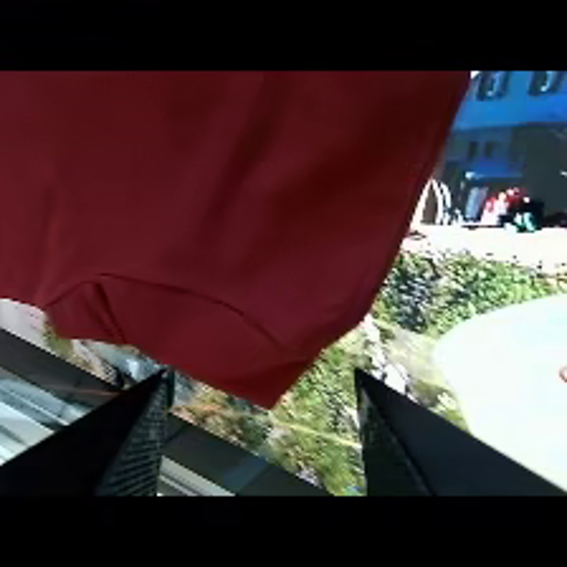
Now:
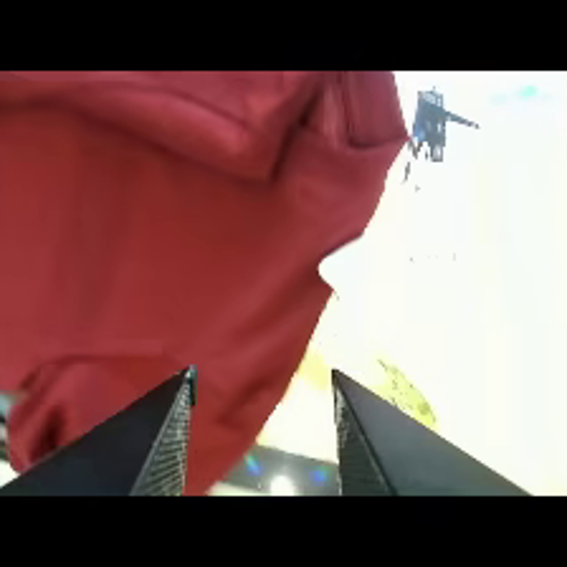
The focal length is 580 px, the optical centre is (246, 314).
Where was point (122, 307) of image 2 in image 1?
[202, 341]
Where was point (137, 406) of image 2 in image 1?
on the gripper
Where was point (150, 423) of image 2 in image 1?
on the gripper
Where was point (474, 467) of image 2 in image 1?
on the gripper
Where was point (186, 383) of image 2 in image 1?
on the gripper
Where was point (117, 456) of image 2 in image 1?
on the gripper
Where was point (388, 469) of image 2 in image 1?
on the gripper
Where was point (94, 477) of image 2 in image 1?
on the gripper
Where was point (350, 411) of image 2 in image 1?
on the gripper
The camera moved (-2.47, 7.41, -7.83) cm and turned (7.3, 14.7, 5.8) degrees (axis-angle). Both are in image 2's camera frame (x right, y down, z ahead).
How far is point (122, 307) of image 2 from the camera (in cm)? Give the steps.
In image 1: (202, 341)
Lens distortion: small
Corrected for the turn = (202, 341) rotated by (-7.3, -14.7, -5.8) degrees = (51, 432)
Disparity in y = 432 − 307 = 125 px
Pixels from centre = 432 − 314 = 118 px
Depth = (focal length × move down − pixels from centre × move ahead) ÷ disparity = (580 × 7.41 − 118 × (-7.83)) ÷ 125 = (4297.8 − (-923.94)) ÷ 125 = 5221.74 ÷ 125 = 41.8 cm
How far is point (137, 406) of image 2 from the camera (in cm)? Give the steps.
In image 1: it moves with the camera, so can't triangulate
Estimated depth ≈ 13.7 cm
